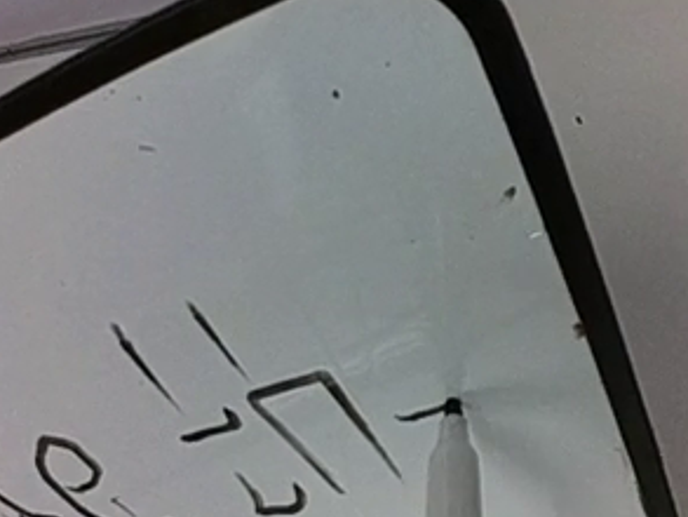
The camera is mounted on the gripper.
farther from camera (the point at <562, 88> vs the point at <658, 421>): the point at <562, 88>
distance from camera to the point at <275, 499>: 0.159 metres
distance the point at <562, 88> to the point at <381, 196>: 0.287 metres
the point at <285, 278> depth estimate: 0.126 metres
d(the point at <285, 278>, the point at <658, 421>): 0.187 metres
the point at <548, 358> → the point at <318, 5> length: 0.068 metres
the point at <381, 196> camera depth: 0.115 metres
